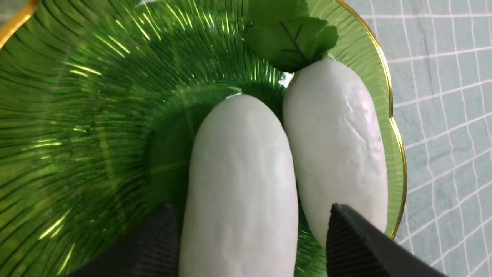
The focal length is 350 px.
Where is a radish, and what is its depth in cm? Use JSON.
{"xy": [240, 225], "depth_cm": 15.3}
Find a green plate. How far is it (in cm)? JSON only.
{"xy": [120, 67], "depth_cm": 17.0}
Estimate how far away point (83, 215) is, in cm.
15.8
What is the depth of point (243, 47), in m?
0.218
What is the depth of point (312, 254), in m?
0.238
